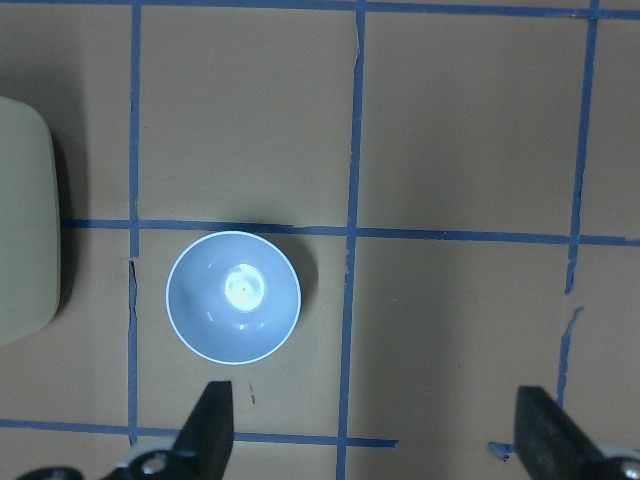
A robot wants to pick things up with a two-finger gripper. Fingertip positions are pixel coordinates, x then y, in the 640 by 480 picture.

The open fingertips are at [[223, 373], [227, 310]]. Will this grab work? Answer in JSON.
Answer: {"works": true}

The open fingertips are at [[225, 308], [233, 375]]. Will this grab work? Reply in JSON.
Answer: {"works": true}

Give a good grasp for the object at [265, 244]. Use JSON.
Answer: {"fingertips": [[232, 313], [233, 368]]}

